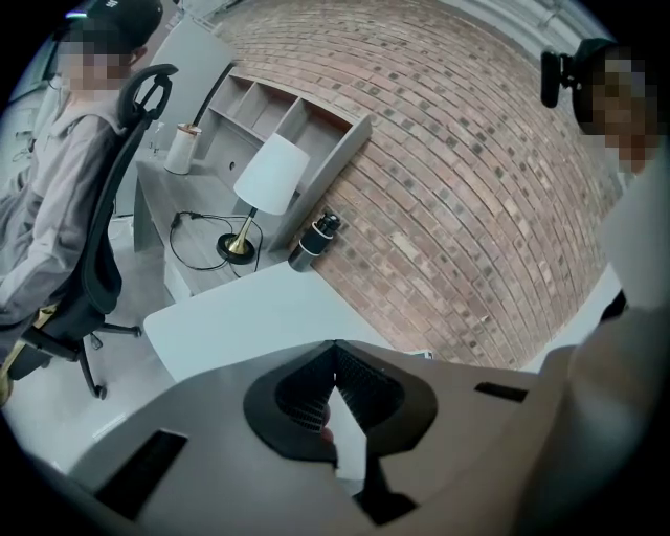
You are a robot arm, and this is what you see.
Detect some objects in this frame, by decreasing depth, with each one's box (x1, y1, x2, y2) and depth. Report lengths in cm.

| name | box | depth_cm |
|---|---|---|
| black bottle | [288, 213, 341, 272] | 55.0 |
| white table lamp | [217, 134, 310, 264] | 34.2 |

